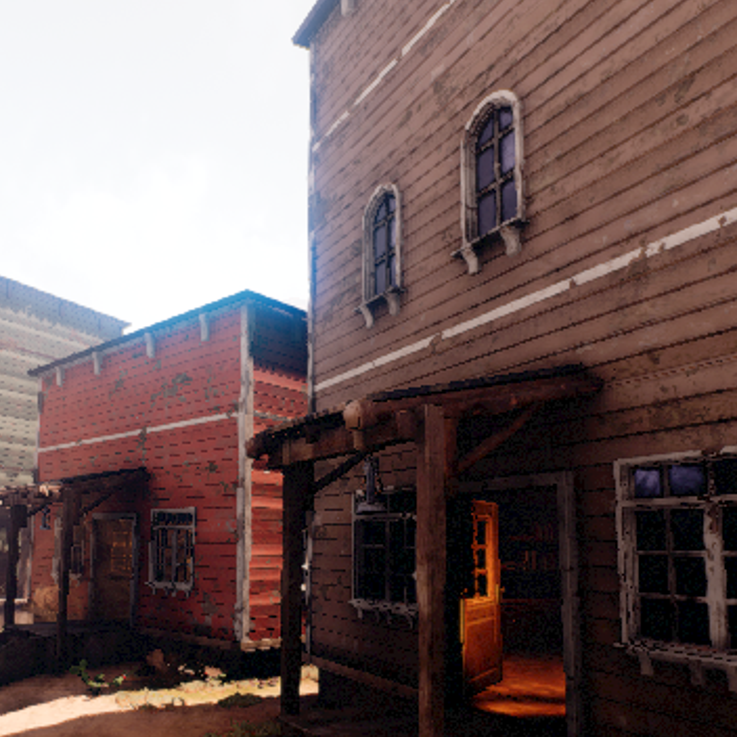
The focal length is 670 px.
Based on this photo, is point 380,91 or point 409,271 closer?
point 409,271

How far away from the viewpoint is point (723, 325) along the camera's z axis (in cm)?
539

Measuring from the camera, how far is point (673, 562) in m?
5.40

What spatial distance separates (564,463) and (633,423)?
0.73 m

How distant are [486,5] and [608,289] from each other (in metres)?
3.92

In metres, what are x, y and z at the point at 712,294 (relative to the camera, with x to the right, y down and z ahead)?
(2.45, -0.48, 5.50)

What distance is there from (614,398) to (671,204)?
5.11 feet

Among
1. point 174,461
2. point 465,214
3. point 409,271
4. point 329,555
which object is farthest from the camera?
point 174,461

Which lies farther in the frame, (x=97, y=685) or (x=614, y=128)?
(x=97, y=685)

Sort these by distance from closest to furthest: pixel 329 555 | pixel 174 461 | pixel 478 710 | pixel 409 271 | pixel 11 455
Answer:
pixel 478 710, pixel 409 271, pixel 329 555, pixel 174 461, pixel 11 455

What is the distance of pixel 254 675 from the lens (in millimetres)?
10895

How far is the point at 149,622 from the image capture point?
12.2 metres

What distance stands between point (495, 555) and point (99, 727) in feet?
18.1

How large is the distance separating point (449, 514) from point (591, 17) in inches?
191

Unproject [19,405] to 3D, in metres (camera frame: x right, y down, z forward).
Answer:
(-11.50, 1.21, 20.57)

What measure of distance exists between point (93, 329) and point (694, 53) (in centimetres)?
2199

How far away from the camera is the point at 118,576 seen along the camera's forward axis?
46.0ft

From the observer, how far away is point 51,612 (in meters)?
14.3

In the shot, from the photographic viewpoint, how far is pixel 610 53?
22.0ft

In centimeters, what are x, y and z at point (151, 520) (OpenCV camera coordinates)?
(-439, 308, 1272)

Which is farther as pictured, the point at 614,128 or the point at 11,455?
the point at 11,455

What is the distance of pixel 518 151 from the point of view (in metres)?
7.40

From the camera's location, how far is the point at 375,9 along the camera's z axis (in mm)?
10390
